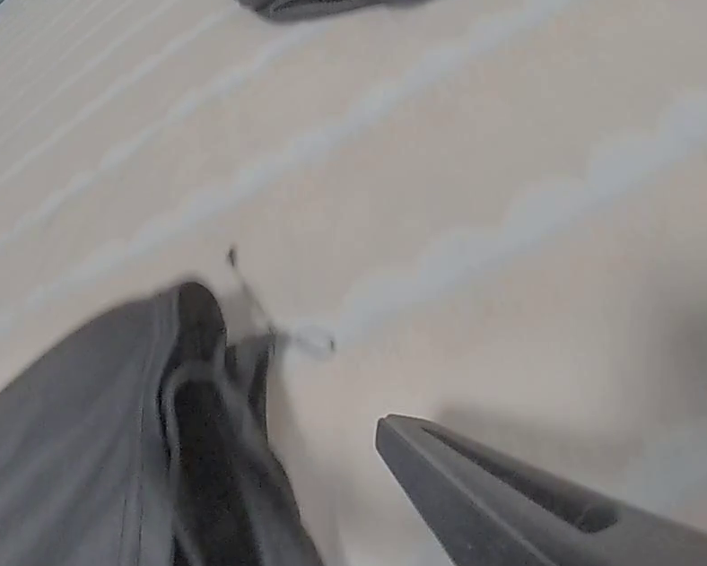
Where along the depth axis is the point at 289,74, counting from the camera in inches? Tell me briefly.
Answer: 8.3 inches from the camera.
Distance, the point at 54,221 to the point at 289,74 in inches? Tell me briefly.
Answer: Around 6.5 inches, point to point.
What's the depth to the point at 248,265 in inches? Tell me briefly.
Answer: The depth is 6.8 inches.
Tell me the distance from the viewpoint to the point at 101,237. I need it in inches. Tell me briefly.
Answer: Looks like 8.4 inches.
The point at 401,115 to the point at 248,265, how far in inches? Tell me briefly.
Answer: ~3.2 inches
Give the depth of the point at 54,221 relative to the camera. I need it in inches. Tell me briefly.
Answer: Depth: 9.3 inches.
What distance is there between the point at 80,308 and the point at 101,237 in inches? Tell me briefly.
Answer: It's about 1.6 inches.
